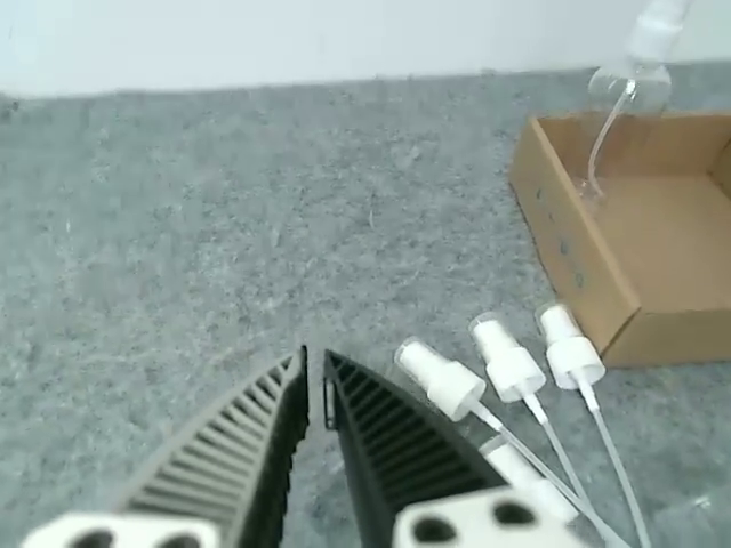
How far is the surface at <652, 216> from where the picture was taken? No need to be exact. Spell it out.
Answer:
thirty-eight centimetres
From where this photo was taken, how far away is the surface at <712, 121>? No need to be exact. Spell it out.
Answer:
thirty-seven centimetres
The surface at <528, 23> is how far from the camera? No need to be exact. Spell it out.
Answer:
forty-nine centimetres
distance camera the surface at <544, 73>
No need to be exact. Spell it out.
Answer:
forty-eight centimetres
